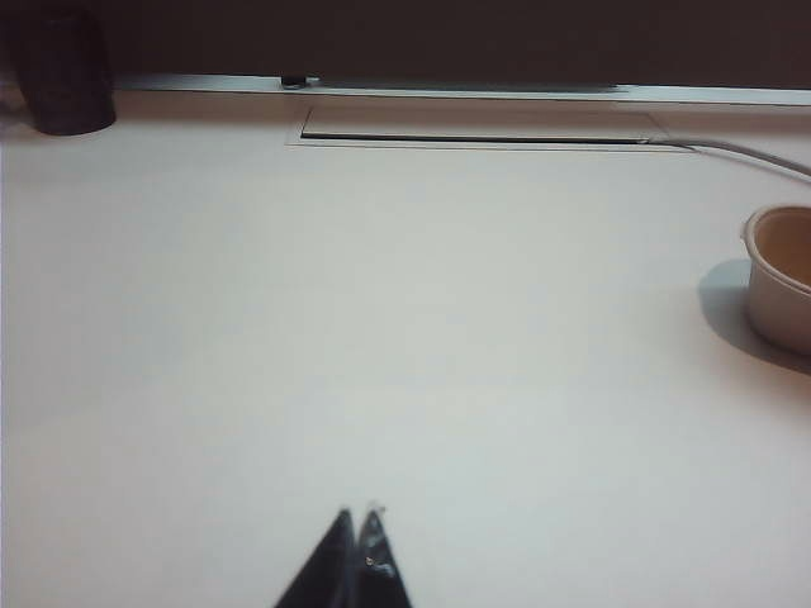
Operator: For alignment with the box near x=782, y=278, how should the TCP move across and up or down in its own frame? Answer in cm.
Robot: 19.1 centimeters right, 4.9 centimeters down.
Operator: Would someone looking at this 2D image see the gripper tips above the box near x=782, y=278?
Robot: No.
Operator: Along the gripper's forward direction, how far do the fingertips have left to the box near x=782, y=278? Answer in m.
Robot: 0.197 meters.
